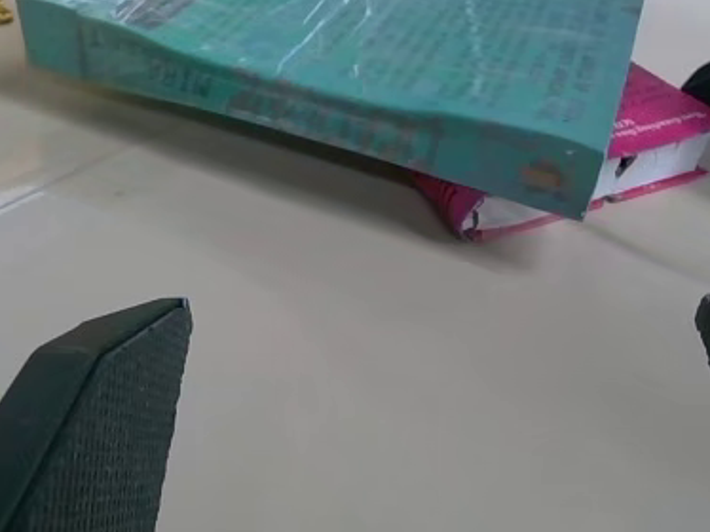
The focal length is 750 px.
the spot at <557, 346> camera distance (cm) = 24
distance from the spot at <18, 128> to the spot at <386, 386> (cm) = 19
farther target (the spot at <640, 204>, the spot at <386, 386>) = spot at <640, 204>
